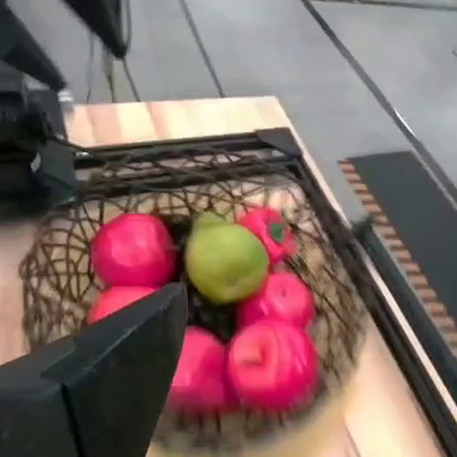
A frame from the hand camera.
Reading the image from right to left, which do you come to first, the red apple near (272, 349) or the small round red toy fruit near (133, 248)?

the red apple

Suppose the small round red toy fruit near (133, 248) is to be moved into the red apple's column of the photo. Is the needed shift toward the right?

yes

